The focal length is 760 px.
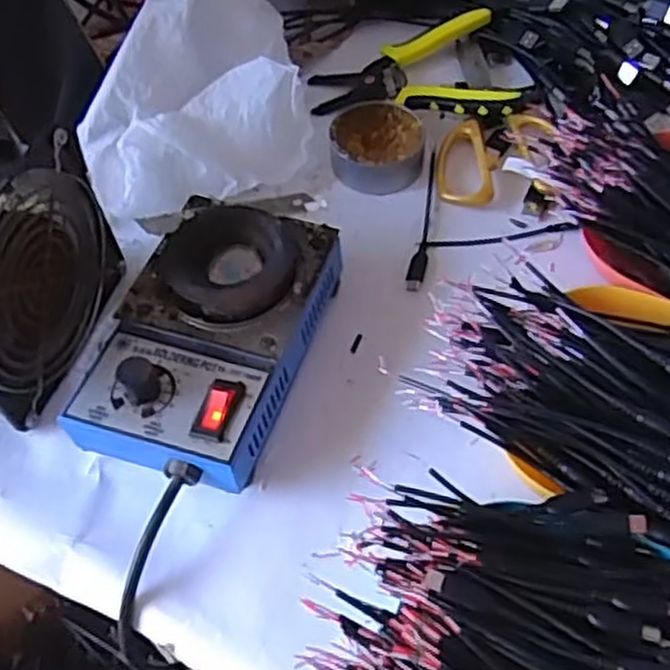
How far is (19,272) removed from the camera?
1.250ft

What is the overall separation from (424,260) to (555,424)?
0.496ft

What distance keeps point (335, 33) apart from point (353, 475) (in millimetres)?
357

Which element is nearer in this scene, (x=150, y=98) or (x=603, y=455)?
(x=603, y=455)

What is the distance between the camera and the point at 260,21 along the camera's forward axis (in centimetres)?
50.8

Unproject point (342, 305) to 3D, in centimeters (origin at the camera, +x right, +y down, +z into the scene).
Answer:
(0.5, -1.8, 45.9)

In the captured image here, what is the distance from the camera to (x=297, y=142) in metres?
0.494

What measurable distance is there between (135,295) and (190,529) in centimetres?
12.6

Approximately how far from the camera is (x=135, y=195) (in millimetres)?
473

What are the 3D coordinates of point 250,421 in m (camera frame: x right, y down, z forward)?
(-0.040, 0.041, 0.380)

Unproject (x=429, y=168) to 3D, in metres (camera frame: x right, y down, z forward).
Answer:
(0.067, -0.118, 0.530)

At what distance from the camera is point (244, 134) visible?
48.4cm

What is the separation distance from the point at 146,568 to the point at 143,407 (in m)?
0.075

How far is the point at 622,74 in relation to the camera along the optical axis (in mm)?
536

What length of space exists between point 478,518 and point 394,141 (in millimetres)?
281

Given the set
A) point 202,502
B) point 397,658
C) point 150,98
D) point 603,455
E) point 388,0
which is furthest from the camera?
point 388,0

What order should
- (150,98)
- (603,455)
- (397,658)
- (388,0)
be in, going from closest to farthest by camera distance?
1. (397,658)
2. (603,455)
3. (150,98)
4. (388,0)

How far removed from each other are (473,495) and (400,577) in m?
0.078

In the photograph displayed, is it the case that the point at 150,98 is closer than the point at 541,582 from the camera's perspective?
No

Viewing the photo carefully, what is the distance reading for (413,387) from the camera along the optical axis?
0.395 m

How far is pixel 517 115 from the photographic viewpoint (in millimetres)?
514

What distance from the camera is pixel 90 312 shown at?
1.490 feet

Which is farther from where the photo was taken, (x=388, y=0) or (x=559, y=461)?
(x=388, y=0)
